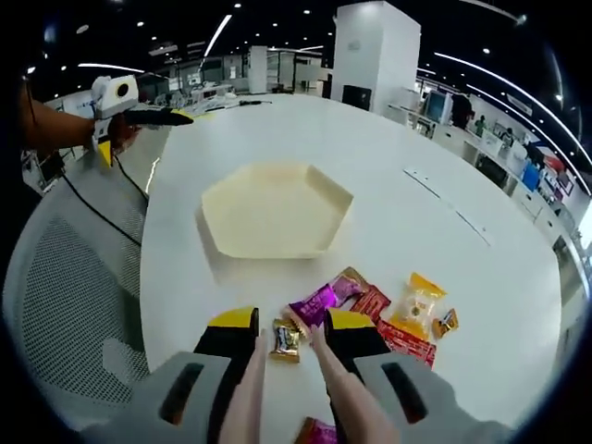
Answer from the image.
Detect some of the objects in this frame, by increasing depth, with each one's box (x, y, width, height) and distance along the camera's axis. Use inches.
- red snack packet: [376, 319, 61, 49]; 5.6 in
- yellow snack packet: [388, 273, 59, 67]; 6.2 in
- gold candy wrapper: [269, 319, 31, 44]; 6.3 in
- purple candy: [289, 284, 49, 44]; 6.8 in
- red snack packet: [351, 285, 40, 39]; 6.9 in
- beige hexagonal tray: [202, 163, 151, 96]; 11.2 in
- black monitor: [342, 85, 30, 26]; 87.9 in

